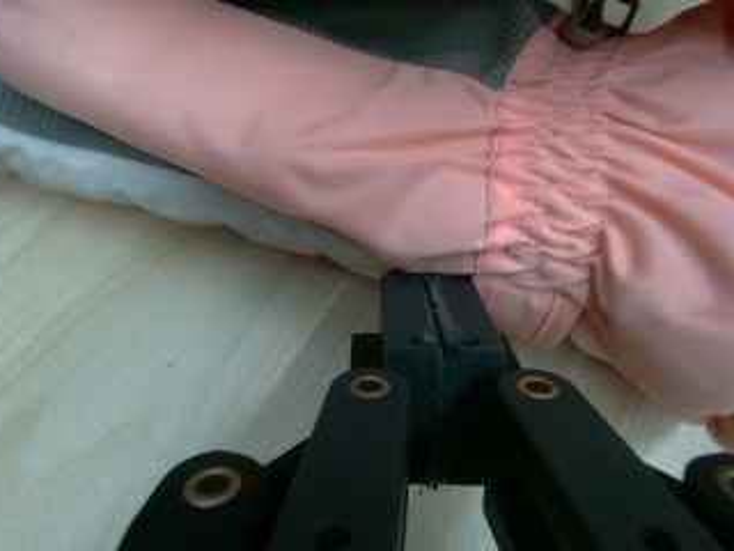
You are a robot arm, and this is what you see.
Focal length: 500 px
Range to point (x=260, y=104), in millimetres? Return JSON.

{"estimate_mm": 92}

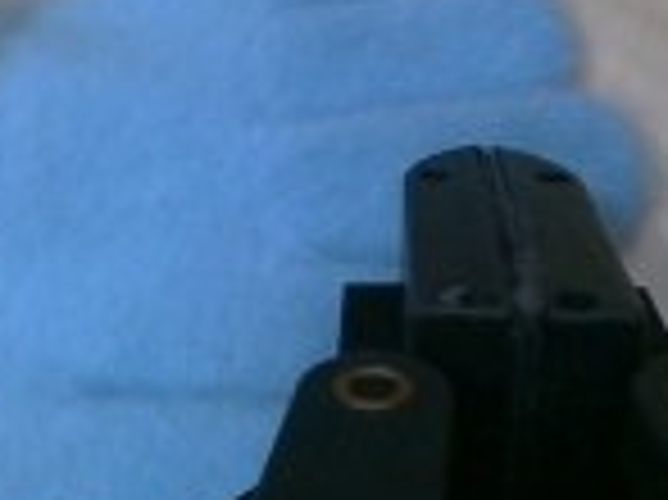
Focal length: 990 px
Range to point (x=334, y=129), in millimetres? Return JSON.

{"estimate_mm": 102}

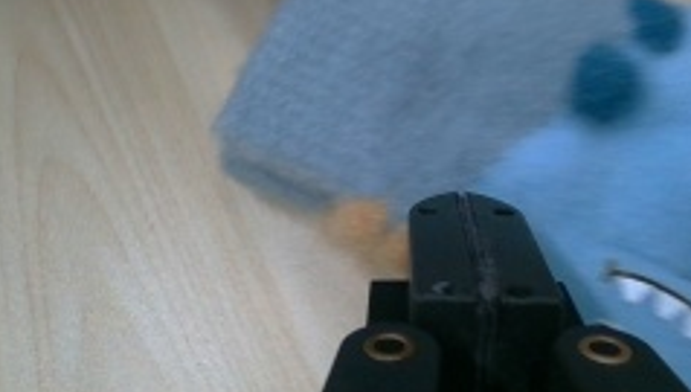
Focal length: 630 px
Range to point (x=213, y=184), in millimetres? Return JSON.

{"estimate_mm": 147}

